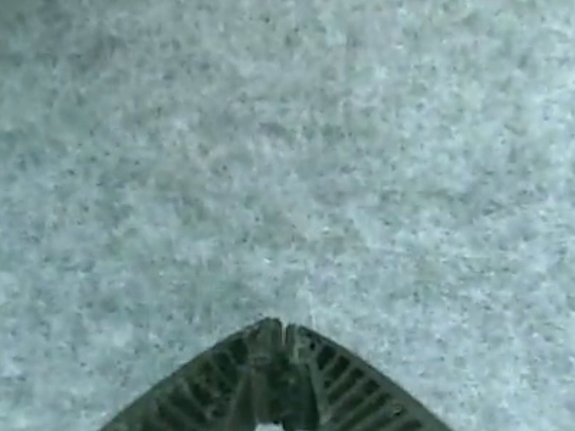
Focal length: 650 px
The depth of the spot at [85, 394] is 135 millimeters.
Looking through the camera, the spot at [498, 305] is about 137 millimeters away.
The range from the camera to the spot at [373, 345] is 136 millimeters.
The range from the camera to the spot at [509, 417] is 133 millimeters.
